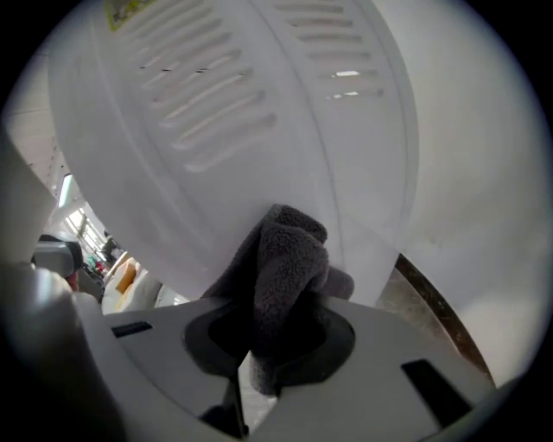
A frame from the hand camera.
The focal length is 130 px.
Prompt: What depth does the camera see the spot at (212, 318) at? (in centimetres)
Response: Its depth is about 5.8 centimetres.

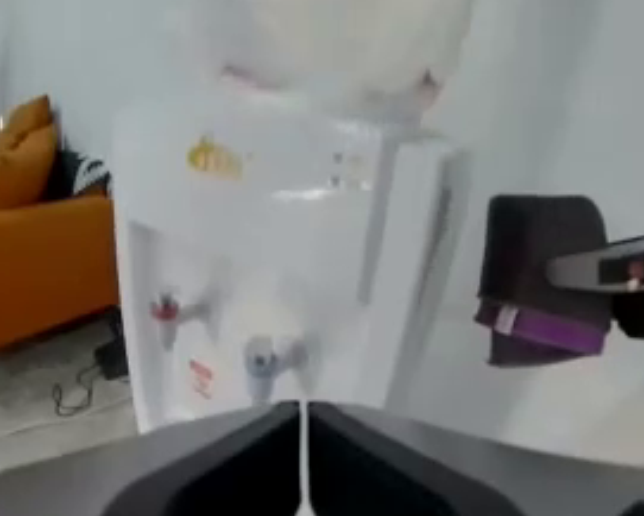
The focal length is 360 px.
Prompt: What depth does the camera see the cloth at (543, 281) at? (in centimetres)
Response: Its depth is about 27.5 centimetres.

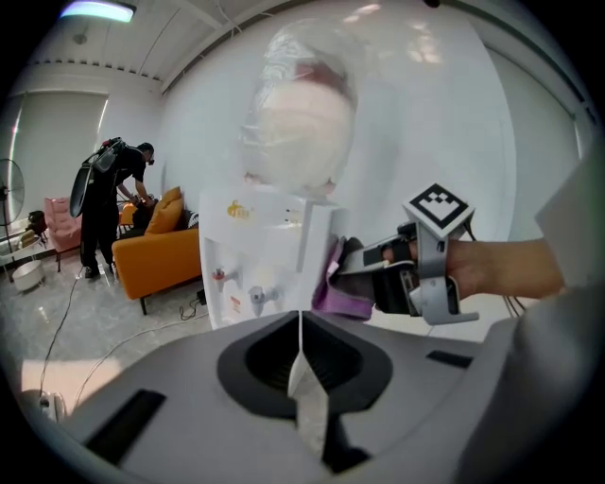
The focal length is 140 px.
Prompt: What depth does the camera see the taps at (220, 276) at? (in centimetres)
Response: Its depth is about 27.7 centimetres.

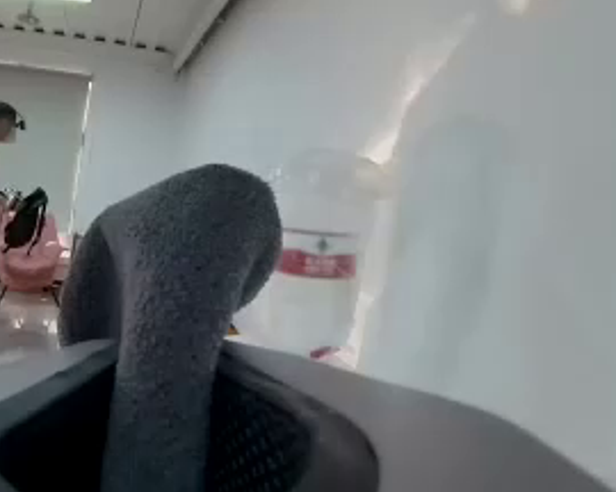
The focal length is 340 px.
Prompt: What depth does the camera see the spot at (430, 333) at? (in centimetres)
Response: Its depth is about 97.6 centimetres.

